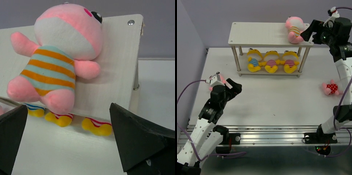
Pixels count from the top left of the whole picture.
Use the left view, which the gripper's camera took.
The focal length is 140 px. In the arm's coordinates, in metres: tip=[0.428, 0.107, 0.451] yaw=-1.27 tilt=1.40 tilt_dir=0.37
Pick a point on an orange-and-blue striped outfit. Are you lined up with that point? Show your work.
Orange-and-blue striped outfit: pixel (58, 62)
Spot straight below the gripper: (89, 124)
Gap right in the picture: about -0.020 m
Gap up in the picture: about 0.073 m
Picture right, in the arm's axes = (cos(yaw), sin(yaw)) = (cos(-1.27), sin(-1.27)) = (0.296, -0.955)
Picture up, in the arm's axes = (-sin(yaw), cos(yaw)) = (0.955, 0.296)
Move = gap right * picture right + gap up * picture up = -0.020 * (0.296, -0.955) + 0.073 * (0.955, 0.296) = (0.064, 0.041) m
New position = tip + move = (0.428, 0.107) + (0.064, 0.041) = (0.492, 0.148) m
Length of the move = sqrt(0.064^2 + 0.041^2) = 0.076 m
Lined up (within 0.02 m)? 0.076 >= 0.02, so no
